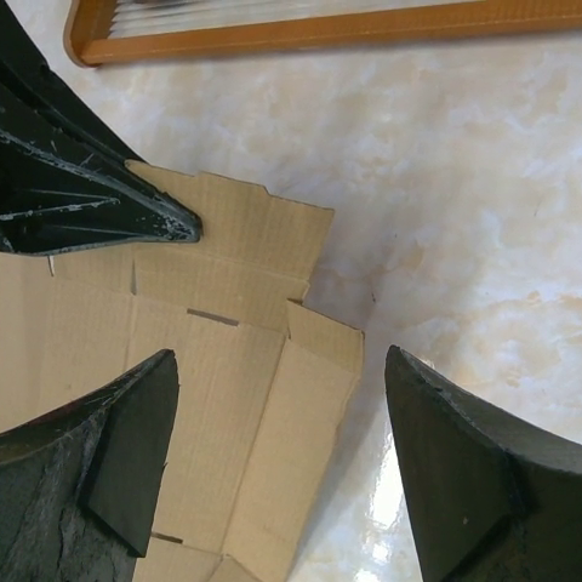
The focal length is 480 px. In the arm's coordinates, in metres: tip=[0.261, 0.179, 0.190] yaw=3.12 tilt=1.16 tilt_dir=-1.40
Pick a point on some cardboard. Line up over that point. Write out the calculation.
Cardboard: at (268, 369)
Spot straight below the gripper: (397, 388)
Gap right in the image ≈ -0.061 m
Gap up in the image ≈ 0.010 m
Image right, in the arm's axes = (cos(yaw), sin(yaw)) = (cos(3.12), sin(3.12)) = (-1.000, 0.022)
Image up, in the arm's axes = (-sin(yaw), cos(yaw)) = (-0.022, -1.000)
Move = gap right × image right + gap up × image up = -0.061 × (-1.000, 0.022) + 0.010 × (-0.022, -1.000) = (0.061, -0.011) m
Goal = tip + move = (0.261, 0.179) + (0.061, -0.011) = (0.322, 0.168) m
Distance to move = √(0.061² + (-0.011)²) = 0.062 m
Lined up before the move (within 0.02 m)? 0.062 ≥ 0.02, so no
